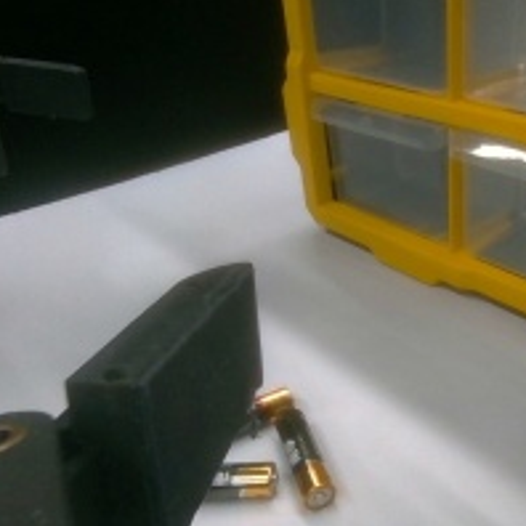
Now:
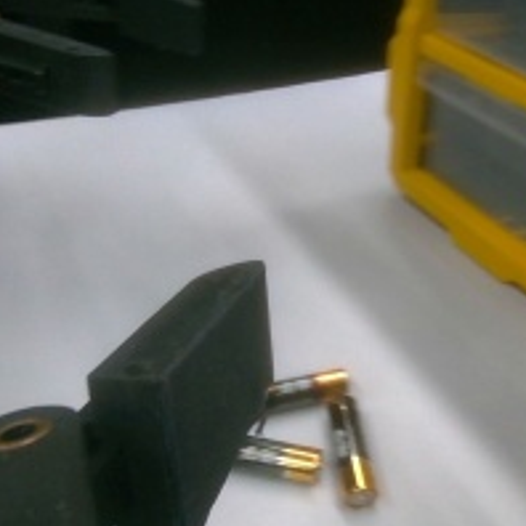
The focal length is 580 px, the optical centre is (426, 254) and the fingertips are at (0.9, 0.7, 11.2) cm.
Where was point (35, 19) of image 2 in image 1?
out of view
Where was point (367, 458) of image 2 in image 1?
[321, 460]
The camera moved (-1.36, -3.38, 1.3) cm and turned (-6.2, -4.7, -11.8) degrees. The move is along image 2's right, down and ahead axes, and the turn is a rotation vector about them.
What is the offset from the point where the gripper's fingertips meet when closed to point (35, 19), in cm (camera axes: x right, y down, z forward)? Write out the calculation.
Match in image 1: out of view, so can't triangulate
Depth by eye: about 25.9 cm
Right of the camera: about -17.7 cm
Down from the camera: about -10.6 cm
Offset = (right, down, depth) - fingertips = (-17.7, -10.6, 25.9) - (0.9, 0.7, 11.2) = (-18.6, -11.3, 14.7) cm
Between the fingers? no
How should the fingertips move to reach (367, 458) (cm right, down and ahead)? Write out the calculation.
Match in image 1: (321, 460)
Lens distortion: small
With the camera's turn undone = (321, 460) rotated by (6.2, 4.7, 11.8) degrees = (340, 370)
Shift in y = 370 - 458 = -88 px
Pixels from centre = 370 - 254 = 116 px
Depth = (focal length * move down - pixels from centre * move ahead) / shift = (580 * (-3.38) - 116 * 1.3) / (-88) = (-1960.4 - 150.8) / (-88) = -2111.2 / (-88) = 24.0 cm
Right of the camera = (x - centre x) * depth / focal length = (367 - 426) * 24.0 / 580 = -2.4 cm
Down from the camera = (y - centre y) * depth / focal length = (458 - 254) * 24.0 / 580 = 8.4 cm
Offset = (right, down, depth) - fingertips = (-2.4, 8.4, 24.0) - (0.9, 0.7, 11.2) = (-3.3, 7.7, 12.8) cm
Between the fingers? no
